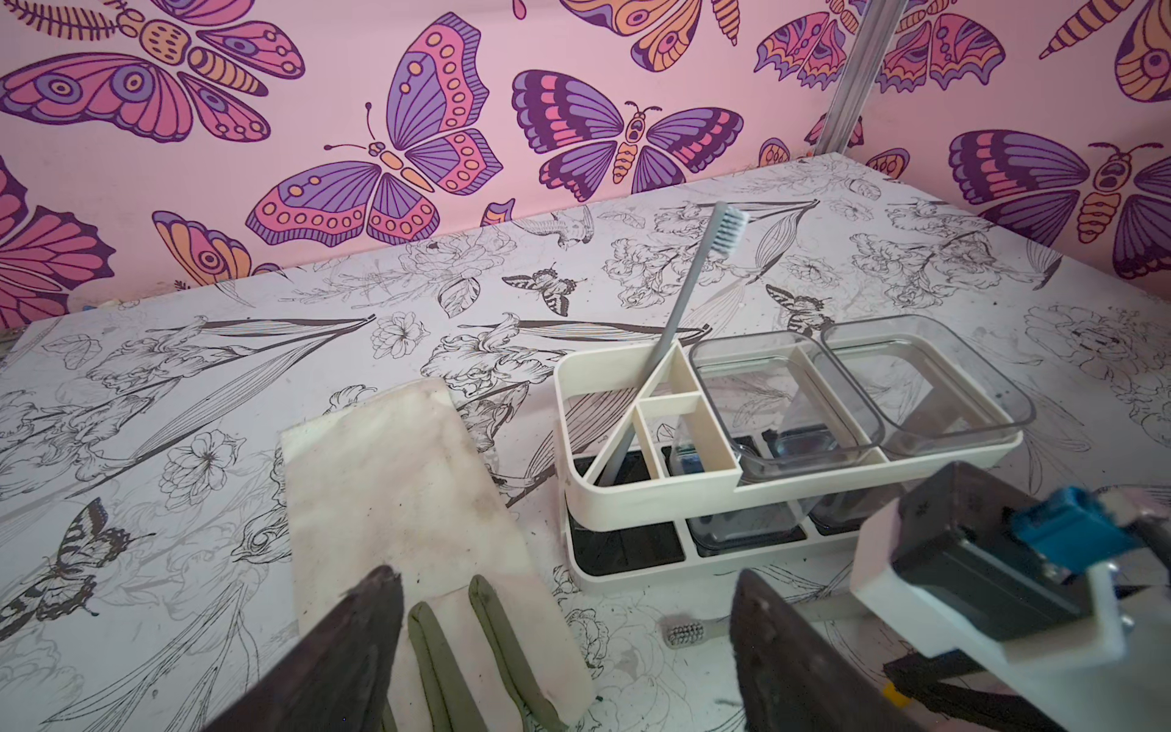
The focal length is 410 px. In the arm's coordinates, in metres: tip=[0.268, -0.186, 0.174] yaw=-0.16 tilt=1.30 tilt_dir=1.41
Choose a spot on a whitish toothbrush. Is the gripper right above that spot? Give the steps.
Whitish toothbrush: at (729, 219)
Going straight down, the gripper lands at: (567, 720)
Gap right in the image ≈ 0.075 m
Gap up in the image ≈ 0.143 m
Image right, in the arm's axes = (cos(yaw), sin(yaw)) = (cos(-0.16), sin(-0.16)) = (0.987, -0.159)
Image up, in the arm's axes = (-sin(yaw), cos(yaw)) = (0.159, 0.987)
Move = gap right × image right + gap up × image up = 0.075 × (0.987, -0.159) + 0.143 × (0.159, 0.987) = (0.097, 0.129) m
Goal = tip + move = (0.268, -0.186) + (0.097, 0.129) = (0.365, -0.057) m
Distance to move = √(0.097² + 0.129²) = 0.161 m
Lined up (within 0.02 m)? 0.161 ≥ 0.02, so no
